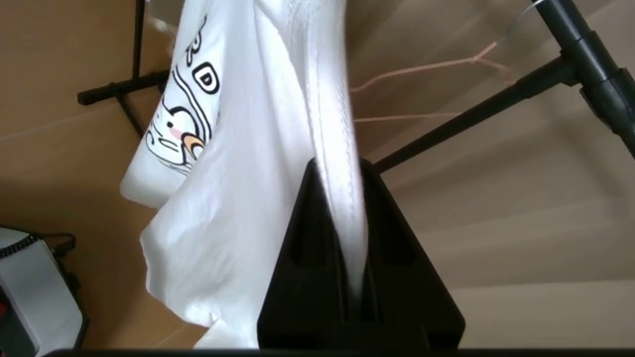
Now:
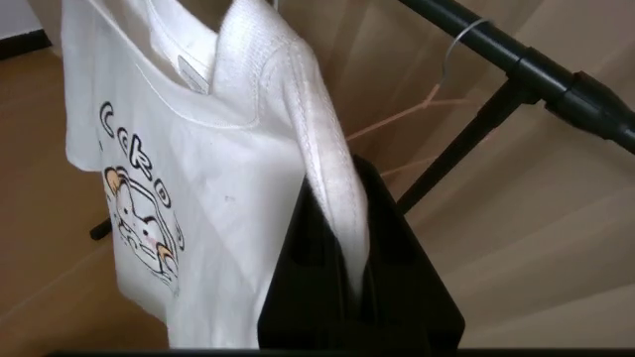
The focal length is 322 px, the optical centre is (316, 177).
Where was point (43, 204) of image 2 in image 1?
[32, 49]
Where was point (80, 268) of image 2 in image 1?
[60, 127]
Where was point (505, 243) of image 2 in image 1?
[472, 221]
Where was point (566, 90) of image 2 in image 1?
[605, 80]
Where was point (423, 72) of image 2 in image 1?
[467, 38]
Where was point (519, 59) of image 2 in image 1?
[579, 39]
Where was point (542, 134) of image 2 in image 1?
[548, 132]
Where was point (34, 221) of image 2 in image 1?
[19, 64]
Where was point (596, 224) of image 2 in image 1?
[556, 225]
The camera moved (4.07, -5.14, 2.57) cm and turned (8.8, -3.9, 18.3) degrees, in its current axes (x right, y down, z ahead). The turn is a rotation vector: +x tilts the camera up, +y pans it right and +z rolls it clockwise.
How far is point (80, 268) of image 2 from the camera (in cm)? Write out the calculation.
Match in image 1: (60, 127)
Lens distortion: small
Corrected for the turn = (60, 127) rotated by (-8.8, 3.9, -18.3) degrees = (97, 253)
Shift in x = 97 - 80 = 17 px
Pixels from centre = 97 - 316 = -219 px
Depth = (focal length * move right - pixels from centre * move ahead) / shift = (322 * 4.07 - (-219) * 2.57) / 17 = (1310.54 - (-562.83)) / 17 = 1873.37 / 17 = 110.2 cm
